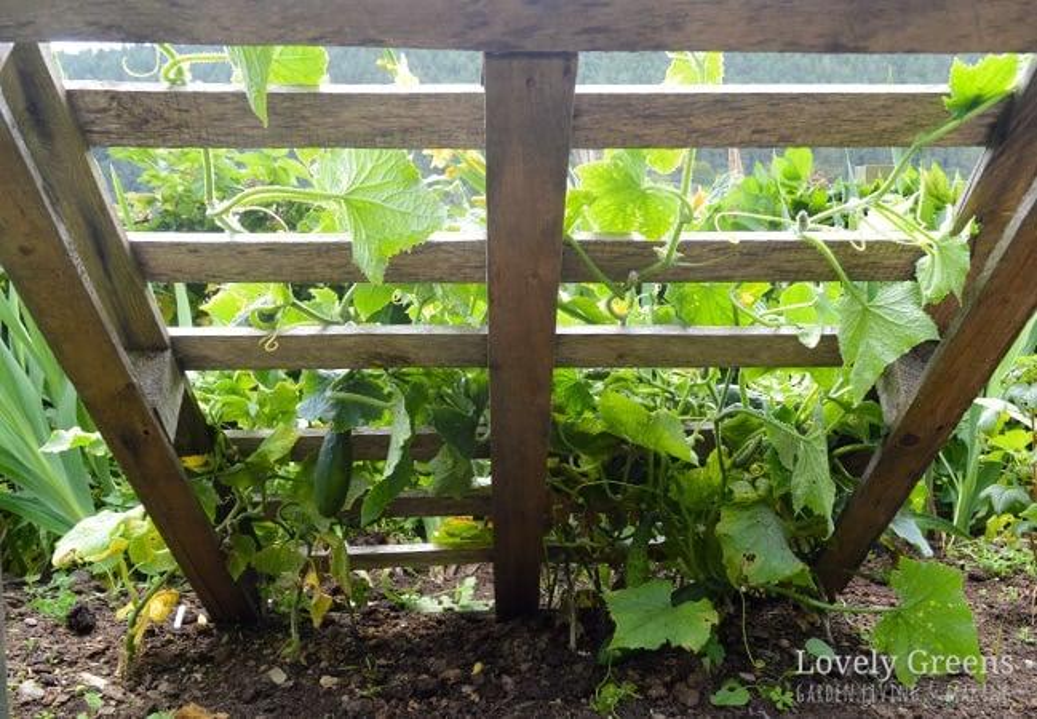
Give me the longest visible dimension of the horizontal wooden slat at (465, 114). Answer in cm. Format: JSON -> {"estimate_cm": 109}
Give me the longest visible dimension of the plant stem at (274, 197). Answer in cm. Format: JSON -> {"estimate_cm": 17}
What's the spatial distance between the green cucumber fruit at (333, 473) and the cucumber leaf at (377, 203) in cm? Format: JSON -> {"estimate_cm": 65}
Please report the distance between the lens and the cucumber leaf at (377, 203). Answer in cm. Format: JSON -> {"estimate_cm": 191}
